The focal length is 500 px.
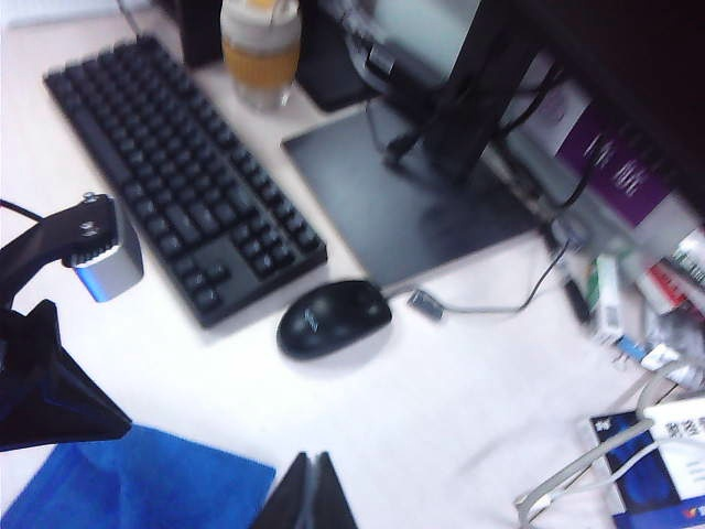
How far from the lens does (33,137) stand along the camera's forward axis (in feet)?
1.78

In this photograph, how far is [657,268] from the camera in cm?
52.1

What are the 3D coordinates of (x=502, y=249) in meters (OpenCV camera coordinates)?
(0.161, -0.015, 0.560)

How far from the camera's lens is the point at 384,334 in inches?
18.88

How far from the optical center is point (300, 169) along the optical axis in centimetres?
56.4

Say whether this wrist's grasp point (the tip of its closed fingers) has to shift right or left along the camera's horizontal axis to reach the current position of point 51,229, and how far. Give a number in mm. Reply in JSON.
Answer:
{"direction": "left", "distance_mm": 133}

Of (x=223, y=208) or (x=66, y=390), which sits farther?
(x=223, y=208)

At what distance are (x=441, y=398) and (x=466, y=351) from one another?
5.6cm

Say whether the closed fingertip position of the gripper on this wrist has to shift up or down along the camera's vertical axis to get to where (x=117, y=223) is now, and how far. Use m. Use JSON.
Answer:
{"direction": "up", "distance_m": 0.055}

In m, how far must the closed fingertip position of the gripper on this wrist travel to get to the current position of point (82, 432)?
0.23

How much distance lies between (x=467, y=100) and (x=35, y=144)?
1.498 feet

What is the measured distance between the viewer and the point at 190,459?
14.45 inches

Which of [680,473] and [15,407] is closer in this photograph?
[15,407]

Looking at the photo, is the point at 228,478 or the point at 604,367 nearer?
the point at 228,478

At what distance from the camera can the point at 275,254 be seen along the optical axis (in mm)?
461

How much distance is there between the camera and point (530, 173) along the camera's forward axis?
0.55 m

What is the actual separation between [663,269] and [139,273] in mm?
504

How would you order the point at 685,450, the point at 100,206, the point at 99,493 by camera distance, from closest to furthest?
1. the point at 100,206
2. the point at 99,493
3. the point at 685,450

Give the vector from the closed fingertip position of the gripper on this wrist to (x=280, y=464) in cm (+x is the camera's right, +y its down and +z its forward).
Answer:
(-5.4, 12.4, 30.7)

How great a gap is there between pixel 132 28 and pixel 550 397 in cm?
67.7

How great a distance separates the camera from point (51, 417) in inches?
10.24

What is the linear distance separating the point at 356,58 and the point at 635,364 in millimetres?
508

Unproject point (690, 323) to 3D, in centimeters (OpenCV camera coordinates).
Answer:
(34.9, 6.4, 53.0)

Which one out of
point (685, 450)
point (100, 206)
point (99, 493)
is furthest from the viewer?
point (685, 450)

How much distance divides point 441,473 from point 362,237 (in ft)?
0.78

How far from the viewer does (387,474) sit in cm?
41.1

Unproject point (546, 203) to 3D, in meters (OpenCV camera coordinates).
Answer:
(0.206, -0.065, 0.550)
